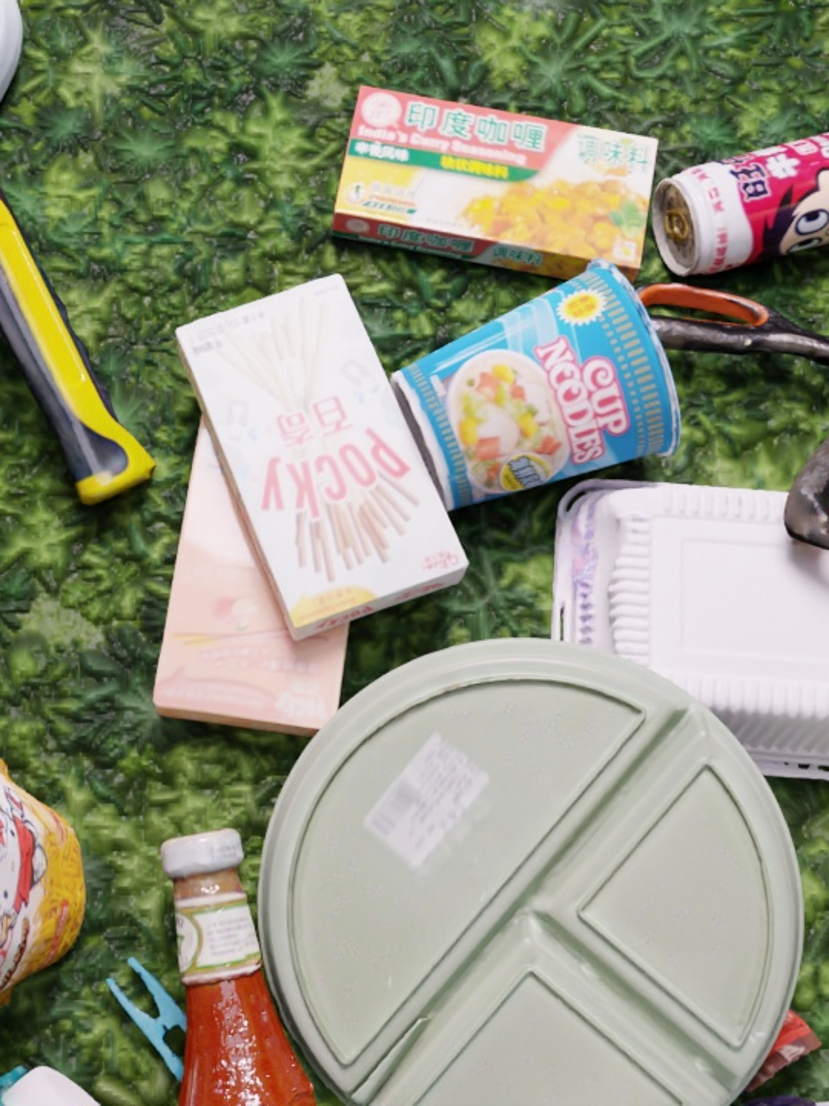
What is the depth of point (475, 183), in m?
0.707
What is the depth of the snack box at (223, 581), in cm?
66.2
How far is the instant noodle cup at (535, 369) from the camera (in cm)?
65.7
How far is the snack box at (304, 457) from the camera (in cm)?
65.0
